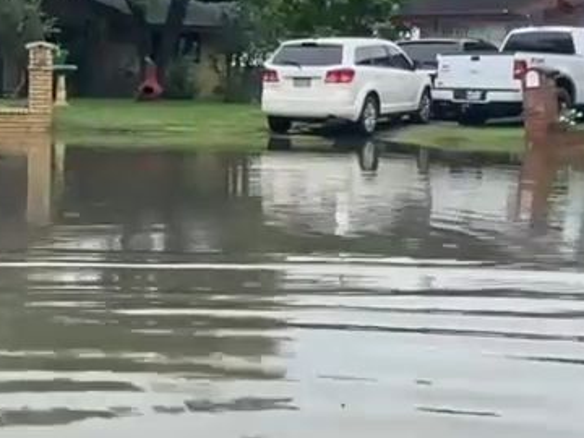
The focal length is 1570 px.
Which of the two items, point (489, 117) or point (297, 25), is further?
point (297, 25)

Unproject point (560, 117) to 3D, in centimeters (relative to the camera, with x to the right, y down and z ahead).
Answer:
(423, -160, 2517)

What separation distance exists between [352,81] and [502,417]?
66.4 ft

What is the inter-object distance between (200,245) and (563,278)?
2.56m

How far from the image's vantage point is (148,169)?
18.4 meters

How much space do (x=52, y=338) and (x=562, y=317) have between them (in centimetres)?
281

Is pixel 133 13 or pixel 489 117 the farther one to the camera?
pixel 133 13

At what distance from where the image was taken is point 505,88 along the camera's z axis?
92.2 ft

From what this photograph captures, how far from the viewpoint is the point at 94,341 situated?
7483 millimetres

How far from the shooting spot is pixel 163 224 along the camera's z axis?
40.4ft

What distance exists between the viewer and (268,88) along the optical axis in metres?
26.7

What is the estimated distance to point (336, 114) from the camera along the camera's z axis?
86.2ft

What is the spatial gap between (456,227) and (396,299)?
3.80 m

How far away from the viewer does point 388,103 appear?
2729 centimetres

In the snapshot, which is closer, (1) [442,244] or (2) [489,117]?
(1) [442,244]

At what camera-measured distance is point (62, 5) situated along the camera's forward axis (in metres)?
44.9

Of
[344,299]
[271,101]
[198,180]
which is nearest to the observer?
[344,299]

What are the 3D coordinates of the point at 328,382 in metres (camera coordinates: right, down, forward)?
(0.15, 0.70, 6.76)

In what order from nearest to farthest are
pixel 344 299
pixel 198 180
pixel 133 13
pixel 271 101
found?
1. pixel 344 299
2. pixel 198 180
3. pixel 271 101
4. pixel 133 13

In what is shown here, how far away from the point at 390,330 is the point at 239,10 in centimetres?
3304

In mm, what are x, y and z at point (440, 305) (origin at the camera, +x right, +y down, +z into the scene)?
(818, 480, 8798)

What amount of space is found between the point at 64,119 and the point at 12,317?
70.6 ft

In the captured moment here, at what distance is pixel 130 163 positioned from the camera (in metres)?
19.4
